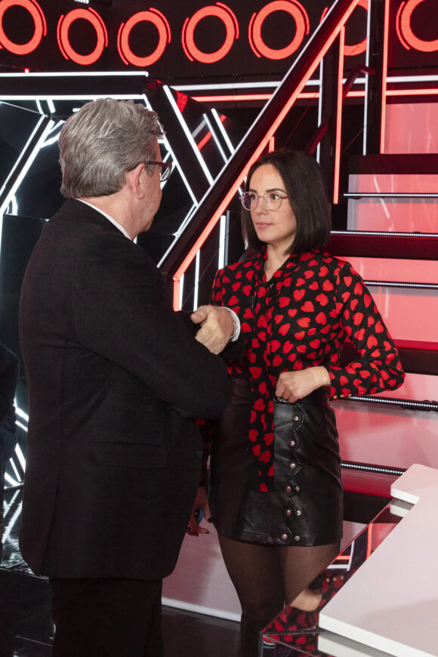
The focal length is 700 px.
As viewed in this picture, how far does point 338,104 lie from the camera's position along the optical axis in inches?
145

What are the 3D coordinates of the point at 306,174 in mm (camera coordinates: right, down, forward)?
(246, -430, 1956)

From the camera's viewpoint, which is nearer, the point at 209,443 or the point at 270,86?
the point at 209,443

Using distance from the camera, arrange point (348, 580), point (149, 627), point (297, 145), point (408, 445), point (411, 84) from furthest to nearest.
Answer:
point (411, 84) → point (297, 145) → point (408, 445) → point (149, 627) → point (348, 580)

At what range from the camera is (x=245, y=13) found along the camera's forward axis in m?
6.97

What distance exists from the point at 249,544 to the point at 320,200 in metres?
0.97

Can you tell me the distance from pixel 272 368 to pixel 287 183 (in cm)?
52

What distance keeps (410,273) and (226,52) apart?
4593 millimetres

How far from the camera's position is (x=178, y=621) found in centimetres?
298

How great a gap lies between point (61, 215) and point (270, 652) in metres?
0.98

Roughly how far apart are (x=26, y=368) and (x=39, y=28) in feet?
22.7

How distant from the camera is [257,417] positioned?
190 centimetres

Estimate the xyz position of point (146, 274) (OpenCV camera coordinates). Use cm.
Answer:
(-15, -11, 142)

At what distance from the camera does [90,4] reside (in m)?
7.42

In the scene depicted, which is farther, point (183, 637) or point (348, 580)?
point (183, 637)

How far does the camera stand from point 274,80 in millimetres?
6840

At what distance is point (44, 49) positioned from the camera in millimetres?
7484

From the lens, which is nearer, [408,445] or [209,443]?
[209,443]

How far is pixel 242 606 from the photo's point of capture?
197 cm

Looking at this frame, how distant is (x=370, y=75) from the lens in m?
4.19

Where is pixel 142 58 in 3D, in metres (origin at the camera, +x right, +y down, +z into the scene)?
(-0.82, -2.87, 7.44)

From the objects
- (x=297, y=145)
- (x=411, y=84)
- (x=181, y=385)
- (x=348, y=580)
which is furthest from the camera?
(x=411, y=84)

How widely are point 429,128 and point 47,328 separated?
3767 millimetres
